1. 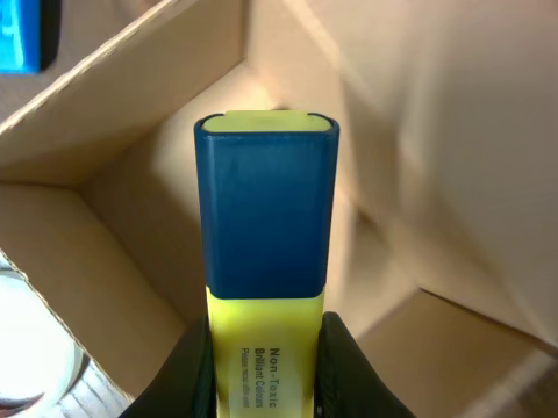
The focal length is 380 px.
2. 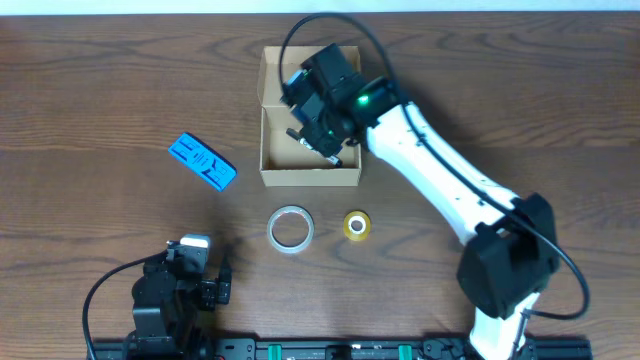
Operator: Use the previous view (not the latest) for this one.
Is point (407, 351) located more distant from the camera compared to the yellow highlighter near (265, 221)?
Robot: yes
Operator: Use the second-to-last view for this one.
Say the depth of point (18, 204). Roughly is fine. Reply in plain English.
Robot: Roughly 6 inches.
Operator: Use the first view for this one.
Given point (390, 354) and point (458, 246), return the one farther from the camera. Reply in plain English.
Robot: Point (390, 354) is the farther one.
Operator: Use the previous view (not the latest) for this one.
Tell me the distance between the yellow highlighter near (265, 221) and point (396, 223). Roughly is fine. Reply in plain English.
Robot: Best guess: 6 inches.
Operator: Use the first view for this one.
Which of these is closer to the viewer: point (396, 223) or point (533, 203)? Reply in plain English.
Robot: Point (533, 203), by the look of it.
